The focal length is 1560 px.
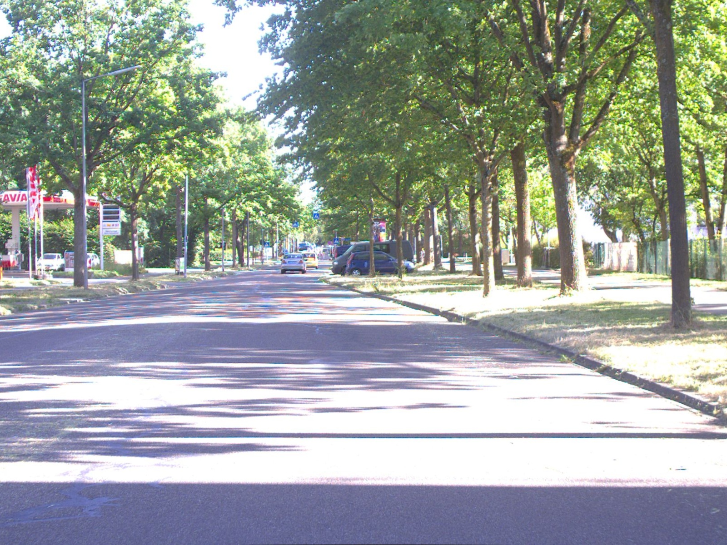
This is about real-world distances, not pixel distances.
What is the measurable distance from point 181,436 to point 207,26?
52091 mm

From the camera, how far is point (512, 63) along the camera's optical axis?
40909mm

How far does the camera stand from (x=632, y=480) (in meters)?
10.2

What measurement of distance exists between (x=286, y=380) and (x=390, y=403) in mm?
2862

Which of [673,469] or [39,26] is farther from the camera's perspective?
[39,26]

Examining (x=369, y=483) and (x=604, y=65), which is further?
(x=604, y=65)

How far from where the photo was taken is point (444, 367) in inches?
786

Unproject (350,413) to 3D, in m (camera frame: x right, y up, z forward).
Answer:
(-0.12, -1.29, 14.30)

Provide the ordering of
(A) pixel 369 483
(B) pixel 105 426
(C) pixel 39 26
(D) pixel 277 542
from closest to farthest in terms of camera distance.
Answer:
1. (D) pixel 277 542
2. (A) pixel 369 483
3. (B) pixel 105 426
4. (C) pixel 39 26

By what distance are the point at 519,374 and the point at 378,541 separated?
432 inches

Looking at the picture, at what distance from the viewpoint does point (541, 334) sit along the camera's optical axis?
85.5 ft

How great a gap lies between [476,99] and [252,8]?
14342 millimetres

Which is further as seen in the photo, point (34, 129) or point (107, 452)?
point (34, 129)

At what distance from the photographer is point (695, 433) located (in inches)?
502

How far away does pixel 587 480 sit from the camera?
10194 mm

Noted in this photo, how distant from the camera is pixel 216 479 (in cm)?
1018

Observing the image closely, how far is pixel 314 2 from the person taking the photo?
37561mm

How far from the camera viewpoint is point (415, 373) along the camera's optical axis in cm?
1883

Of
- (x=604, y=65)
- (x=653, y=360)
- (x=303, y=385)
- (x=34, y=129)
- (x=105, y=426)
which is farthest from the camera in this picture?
(x=34, y=129)

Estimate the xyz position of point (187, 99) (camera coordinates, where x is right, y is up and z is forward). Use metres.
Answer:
(-7.73, 7.57, 68.43)

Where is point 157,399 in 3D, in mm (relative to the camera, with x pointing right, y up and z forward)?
(-2067, -1275, 15659)

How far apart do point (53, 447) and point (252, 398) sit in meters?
4.04

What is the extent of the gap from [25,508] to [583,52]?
104ft
